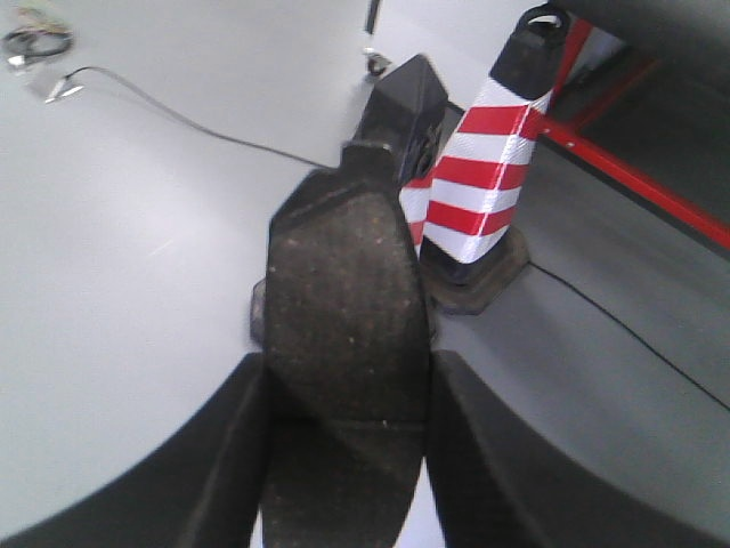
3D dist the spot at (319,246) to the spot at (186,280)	1242 millimeters.
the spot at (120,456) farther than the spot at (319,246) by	914 millimeters.
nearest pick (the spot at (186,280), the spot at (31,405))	The spot at (31,405).
